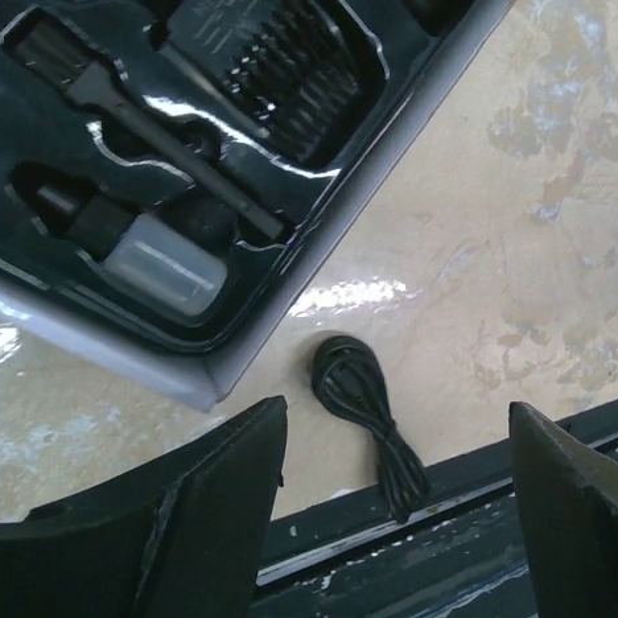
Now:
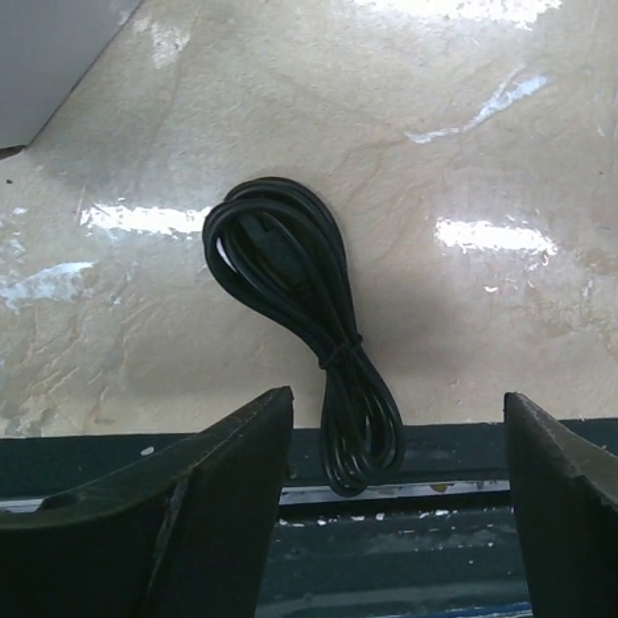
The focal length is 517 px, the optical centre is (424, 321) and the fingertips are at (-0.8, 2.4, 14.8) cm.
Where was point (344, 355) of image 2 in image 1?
[392, 433]
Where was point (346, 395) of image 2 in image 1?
[395, 457]
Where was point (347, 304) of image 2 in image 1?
[390, 401]
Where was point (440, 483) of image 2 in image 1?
[433, 507]
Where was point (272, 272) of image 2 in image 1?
[346, 393]
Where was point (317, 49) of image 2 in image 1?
[355, 260]
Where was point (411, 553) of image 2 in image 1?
[431, 559]
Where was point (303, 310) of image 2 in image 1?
[364, 412]
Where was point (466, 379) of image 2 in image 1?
[449, 429]
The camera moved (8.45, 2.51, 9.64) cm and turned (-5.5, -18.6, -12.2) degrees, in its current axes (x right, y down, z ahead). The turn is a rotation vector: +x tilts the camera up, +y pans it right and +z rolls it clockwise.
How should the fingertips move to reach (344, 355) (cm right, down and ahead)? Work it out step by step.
Same point in image 1: (392, 433)
Lens distortion: small
With the camera's turn undone = (392, 433) rotated by (5.5, 18.6, 12.2) degrees = (543, 393)
Shift in x = 543 - 344 = 199 px
Pixels from centre = 543 - 424 = 119 px
Depth = (focal length * move right - pixels from centre * move ahead) / shift = (517 * 8.45 - 119 * 9.64) / 199 = (4368.65 - 1147.16) / 199 = 3221.49 / 199 = 16.2 cm
Right of the camera = (x - centre x) * depth / focal length = (344 - 424) * 16.2 / 517 = -2.5 cm
Down from the camera = (y - centre y) * depth / focal length = (355 - 321) * 16.2 / 517 = 1.1 cm
From the fingertips = (right, down, depth) - fingertips = (-2.5, 1.1, 16.2) - (-0.8, 2.4, 14.8) = (-1.7, -1.3, 1.4) cm
Would closing now pinch that exact spot? no
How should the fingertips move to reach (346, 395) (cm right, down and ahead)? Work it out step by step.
Same point in image 1: (395, 457)
Lens distortion: small
With the camera's turn undone = (395, 457) rotated by (5.5, 18.6, 12.2) degrees = (540, 417)
Shift in x = 540 - 346 = 194 px
Pixels from centre = 540 - 424 = 116 px
Depth = (focal length * move right - pixels from centre * move ahead) / shift = (517 * 8.45 - 116 * 9.64) / 194 = (4368.65 - 1118.24) / 194 = 3250.41 / 194 = 16.8 cm
Right of the camera = (x - centre x) * depth / focal length = (346 - 424) * 16.8 / 517 = -2.5 cm
Down from the camera = (y - centre y) * depth / focal length = (395 - 321) * 16.8 / 517 = 2.4 cm
From the fingertips = (right, down, depth) - fingertips = (-2.5, 2.4, 16.8) - (-0.8, 2.4, 14.8) = (-1.7, 0.0, 2.0) cm
Would closing now pinch that exact spot? maybe
